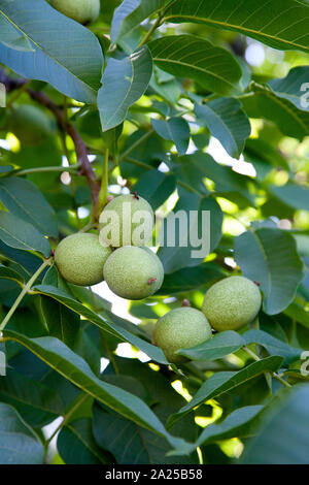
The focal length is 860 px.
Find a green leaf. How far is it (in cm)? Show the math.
Position in the image: (103, 321)
Edges: (39, 285), (166, 360)
Span in the image = sqrt((166 - 39)**2 + (360 - 285)**2) = 147 px
True span ~ 10.4 cm
Distance from the camera = focal length * true span / span in the image = 860 * 10.4 / 147 = 60.8 cm
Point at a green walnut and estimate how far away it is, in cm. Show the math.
Position in the image: (133, 272)
Edges: (104, 266), (163, 279)
Span in the image = sqrt((163 - 104)**2 + (279 - 266)**2) = 60 px
True span ~ 4.5 cm
Distance from the camera = focal length * true span / span in the image = 860 * 4.5 / 60 = 64.5 cm
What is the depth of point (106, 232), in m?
0.670
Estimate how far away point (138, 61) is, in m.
0.649
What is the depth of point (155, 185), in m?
0.803
